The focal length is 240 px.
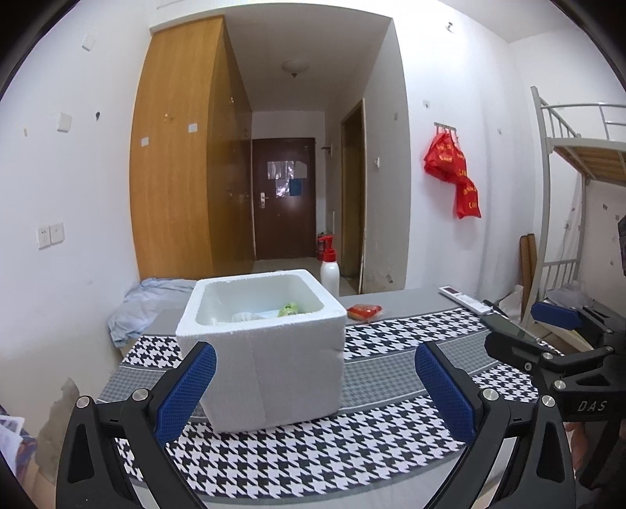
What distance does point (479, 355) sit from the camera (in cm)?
37.6

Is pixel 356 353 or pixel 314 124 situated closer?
pixel 356 353

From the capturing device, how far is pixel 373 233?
2.080 m

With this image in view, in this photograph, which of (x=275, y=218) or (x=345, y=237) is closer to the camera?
(x=345, y=237)

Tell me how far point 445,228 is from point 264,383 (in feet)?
5.391

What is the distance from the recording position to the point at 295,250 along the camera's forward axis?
4.081 metres

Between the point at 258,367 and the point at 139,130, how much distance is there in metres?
1.746

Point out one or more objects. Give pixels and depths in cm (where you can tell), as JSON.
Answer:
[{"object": "houndstooth table cloth", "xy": [313, 450], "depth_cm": 23.5}, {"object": "pale blue cloth", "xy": [149, 309], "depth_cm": 108.3}, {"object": "red packet", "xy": [364, 312], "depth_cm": 54.6}, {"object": "small green soft toy", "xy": [288, 310]}, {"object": "white foam box", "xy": [270, 352], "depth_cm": 23.0}]

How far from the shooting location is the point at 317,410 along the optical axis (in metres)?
0.276

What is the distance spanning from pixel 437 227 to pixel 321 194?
2693 millimetres

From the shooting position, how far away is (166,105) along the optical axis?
1.064m

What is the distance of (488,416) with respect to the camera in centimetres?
5.2

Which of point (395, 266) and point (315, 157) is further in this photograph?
point (315, 157)

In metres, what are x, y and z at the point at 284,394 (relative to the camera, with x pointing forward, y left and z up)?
(0.251, 0.035, -0.140)

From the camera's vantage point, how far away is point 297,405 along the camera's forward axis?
0.263m

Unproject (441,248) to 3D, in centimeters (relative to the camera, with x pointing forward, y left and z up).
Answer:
(153.4, -89.7, 17.0)

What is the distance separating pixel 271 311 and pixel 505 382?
0.431 meters

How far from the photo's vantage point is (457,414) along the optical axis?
0.065m
